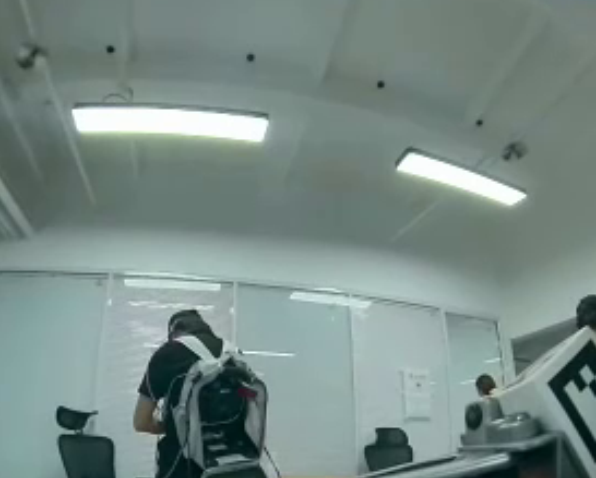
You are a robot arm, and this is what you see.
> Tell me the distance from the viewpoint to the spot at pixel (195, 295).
Looks like 278.6cm.
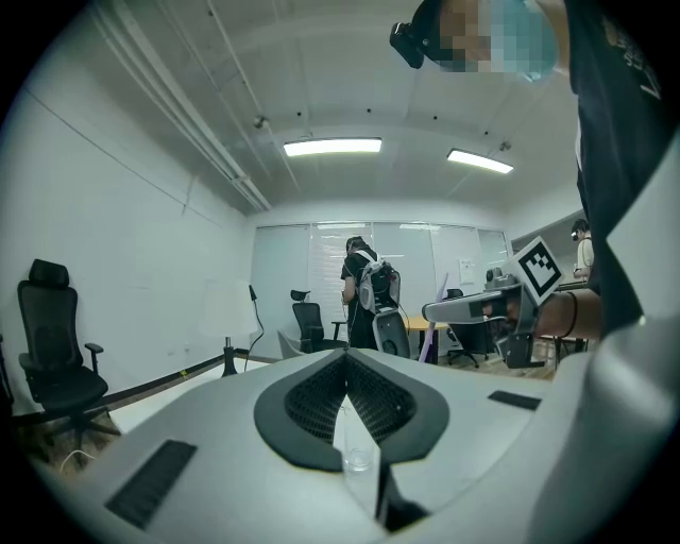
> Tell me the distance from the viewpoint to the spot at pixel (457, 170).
Looks like 266.0cm.
